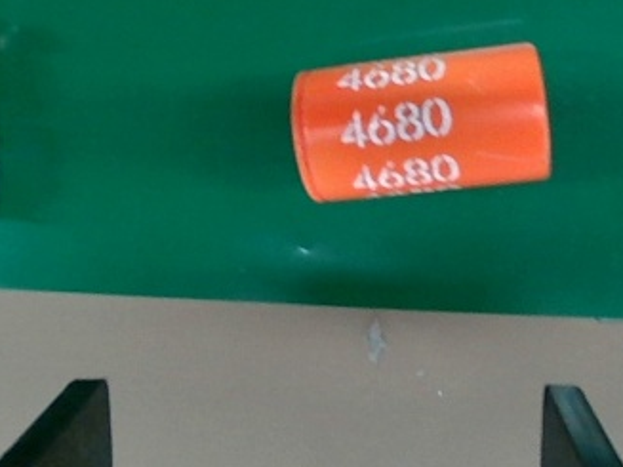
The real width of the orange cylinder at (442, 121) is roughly 1.6 inches.
